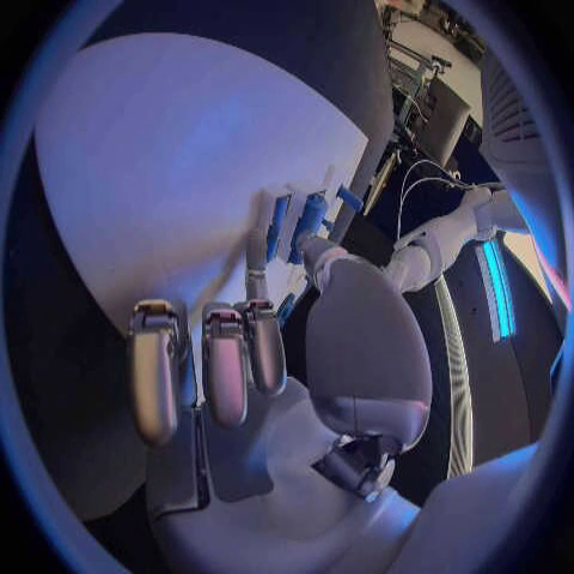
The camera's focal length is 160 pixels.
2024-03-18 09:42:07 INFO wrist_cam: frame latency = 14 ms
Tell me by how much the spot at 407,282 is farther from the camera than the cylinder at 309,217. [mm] 154 mm.
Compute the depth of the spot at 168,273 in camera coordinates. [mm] 77 mm.
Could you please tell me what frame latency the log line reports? 14 ms
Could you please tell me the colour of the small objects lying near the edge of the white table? Blue
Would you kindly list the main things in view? A pale tabletop, some small objects on it, robot fingers and hand parts, a robot arm, cables and a glowing light strip.
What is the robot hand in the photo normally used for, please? Gripping and handling objects
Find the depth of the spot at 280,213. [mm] 116 mm.
